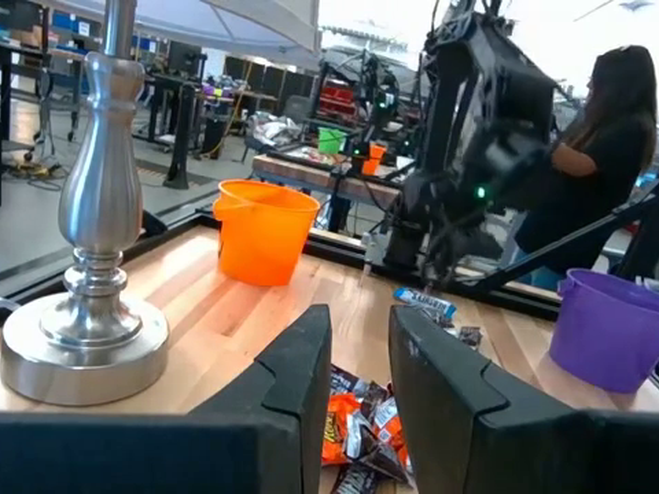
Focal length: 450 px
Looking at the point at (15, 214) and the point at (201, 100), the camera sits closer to the point at (15, 214).
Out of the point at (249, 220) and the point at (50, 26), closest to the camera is the point at (249, 220).
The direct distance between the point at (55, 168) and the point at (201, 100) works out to 1.83m.
